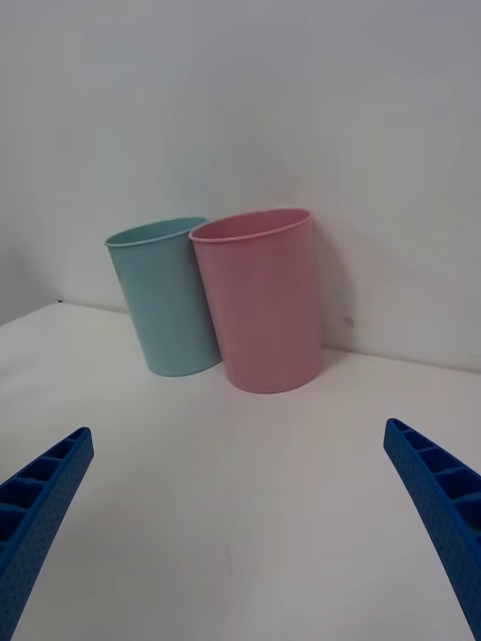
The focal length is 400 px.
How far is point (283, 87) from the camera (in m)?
0.50
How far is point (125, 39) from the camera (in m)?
0.61
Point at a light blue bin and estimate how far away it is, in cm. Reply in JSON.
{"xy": [159, 276], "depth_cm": 55.6}
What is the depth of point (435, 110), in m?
0.42
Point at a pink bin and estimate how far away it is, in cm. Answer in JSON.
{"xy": [261, 285], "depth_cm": 47.5}
